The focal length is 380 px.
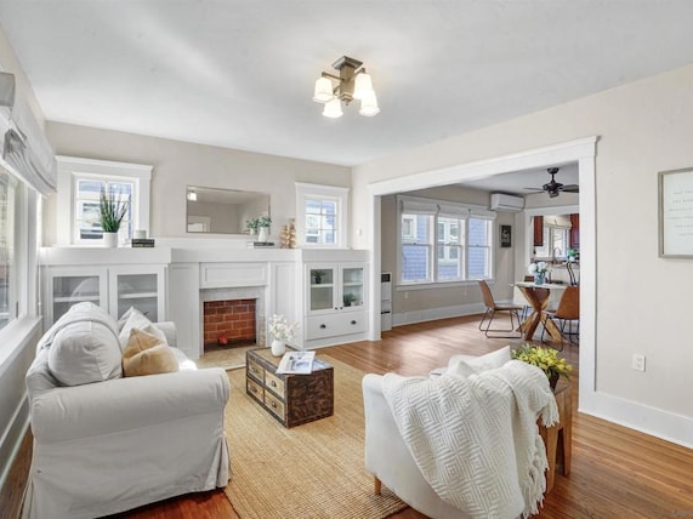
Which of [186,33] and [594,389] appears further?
[594,389]

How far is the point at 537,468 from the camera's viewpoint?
1.60m

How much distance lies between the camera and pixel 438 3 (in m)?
1.89

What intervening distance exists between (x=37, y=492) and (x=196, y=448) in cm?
65

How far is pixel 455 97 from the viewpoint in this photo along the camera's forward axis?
3050 millimetres

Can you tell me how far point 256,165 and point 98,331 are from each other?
324 cm

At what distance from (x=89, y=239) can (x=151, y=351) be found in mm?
2447

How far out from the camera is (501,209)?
792 cm

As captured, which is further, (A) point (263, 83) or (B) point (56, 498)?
(A) point (263, 83)

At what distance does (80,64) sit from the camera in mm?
2544

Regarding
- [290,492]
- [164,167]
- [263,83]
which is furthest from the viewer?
[164,167]

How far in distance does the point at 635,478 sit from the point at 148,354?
2795 mm

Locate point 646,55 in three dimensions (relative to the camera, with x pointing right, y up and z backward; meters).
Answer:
(1.89, 1.29, -2.39)

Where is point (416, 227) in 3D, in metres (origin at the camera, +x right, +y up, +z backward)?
(1.29, 0.59, -6.87)

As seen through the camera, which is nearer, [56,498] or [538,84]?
[56,498]

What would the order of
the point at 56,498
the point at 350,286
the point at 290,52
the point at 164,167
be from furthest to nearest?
the point at 350,286 > the point at 164,167 > the point at 290,52 > the point at 56,498

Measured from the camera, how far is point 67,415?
5.38 feet

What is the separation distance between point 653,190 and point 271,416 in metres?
3.20

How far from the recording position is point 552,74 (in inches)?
105

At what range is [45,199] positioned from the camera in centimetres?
357

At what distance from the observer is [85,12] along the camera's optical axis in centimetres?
199

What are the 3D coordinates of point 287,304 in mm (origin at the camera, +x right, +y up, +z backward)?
(-768, -587, -4842)

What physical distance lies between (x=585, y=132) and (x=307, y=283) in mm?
3292
